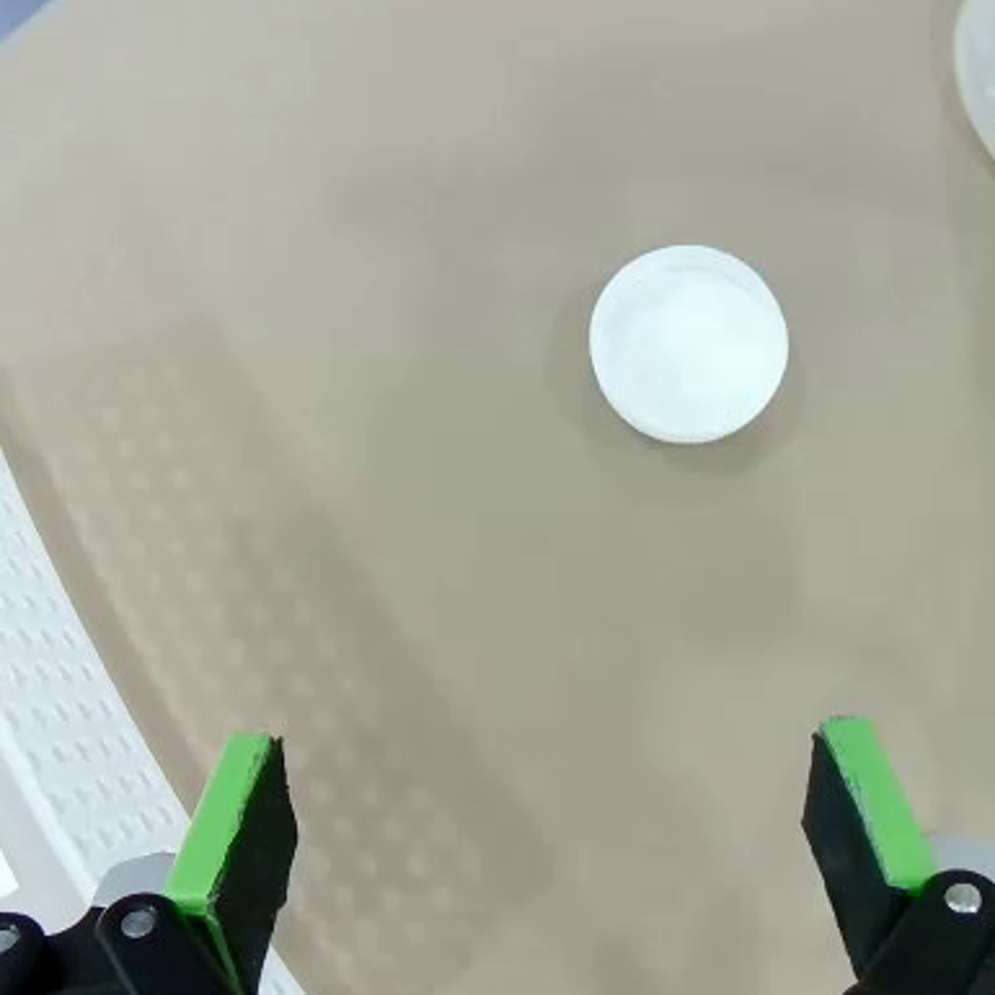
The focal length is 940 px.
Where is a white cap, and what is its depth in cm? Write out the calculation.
Location: (688, 342)
Opposite edges: (590, 345), (786, 345)
Span in pixels = 786 - 590 = 196 px
Physical span ≈ 5.4 cm
Distance from the camera = focal length × physical span / span in pixels = 940 × 5.4 / 196 = 25.9 cm
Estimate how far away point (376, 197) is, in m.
0.270
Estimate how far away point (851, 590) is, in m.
0.242
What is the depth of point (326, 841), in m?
0.246
